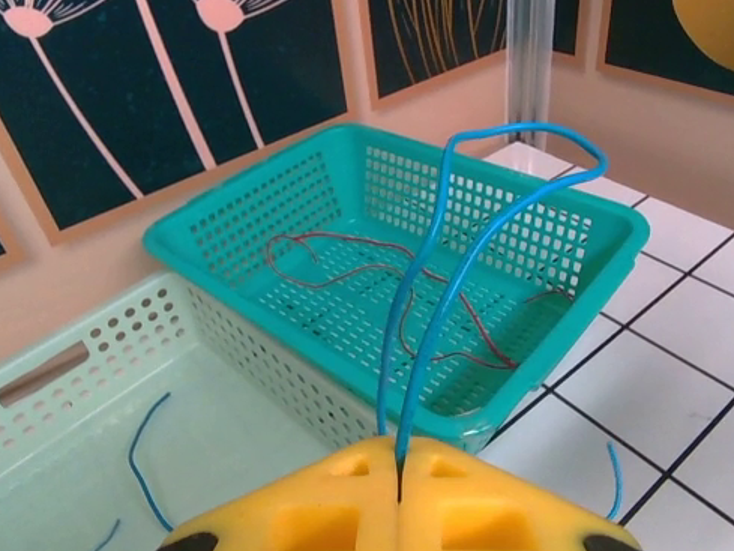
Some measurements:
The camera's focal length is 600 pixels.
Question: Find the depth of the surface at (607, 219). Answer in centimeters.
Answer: It's 46.4 centimeters away.

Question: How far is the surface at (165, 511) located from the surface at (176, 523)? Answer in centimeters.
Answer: roughly 1.4 centimeters

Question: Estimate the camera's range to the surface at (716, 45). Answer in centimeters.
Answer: About 57.2 centimeters.

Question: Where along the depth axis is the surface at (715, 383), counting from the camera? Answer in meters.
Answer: Maybe 0.448 meters.

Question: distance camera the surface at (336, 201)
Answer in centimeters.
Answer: 65.4 centimeters, roughly.

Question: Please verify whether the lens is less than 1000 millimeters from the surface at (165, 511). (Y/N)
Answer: Y

